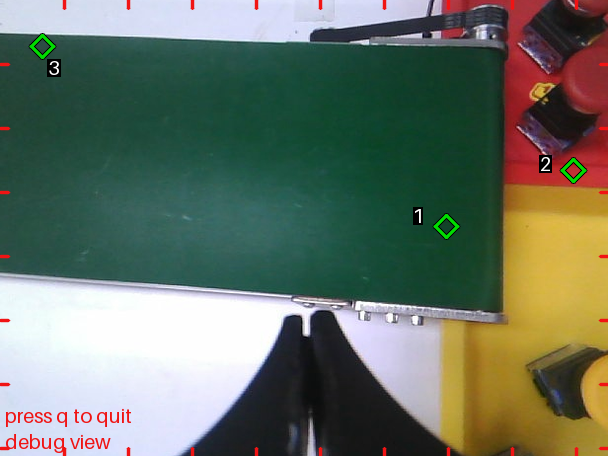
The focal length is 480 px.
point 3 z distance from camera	11.8 in
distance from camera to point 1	10.3 in
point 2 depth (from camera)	11.8 in
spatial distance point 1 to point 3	10.4 in
